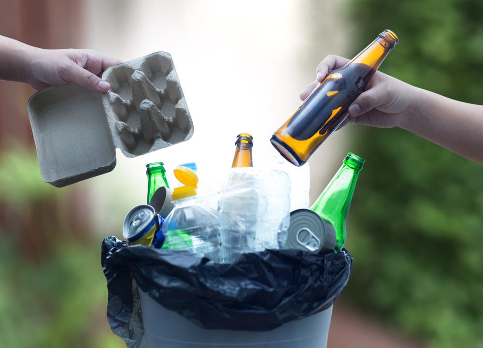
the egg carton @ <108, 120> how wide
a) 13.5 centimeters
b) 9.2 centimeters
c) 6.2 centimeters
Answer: a)
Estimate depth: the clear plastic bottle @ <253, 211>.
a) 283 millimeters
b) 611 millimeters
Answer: b)
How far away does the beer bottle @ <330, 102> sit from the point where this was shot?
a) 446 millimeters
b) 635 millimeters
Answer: b)
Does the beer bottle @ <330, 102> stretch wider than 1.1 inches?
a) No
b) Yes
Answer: b)
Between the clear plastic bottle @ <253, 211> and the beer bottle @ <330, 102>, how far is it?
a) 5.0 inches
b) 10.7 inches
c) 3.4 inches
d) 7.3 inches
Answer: d)
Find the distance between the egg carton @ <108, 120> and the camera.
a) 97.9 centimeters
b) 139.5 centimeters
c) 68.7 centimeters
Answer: c)
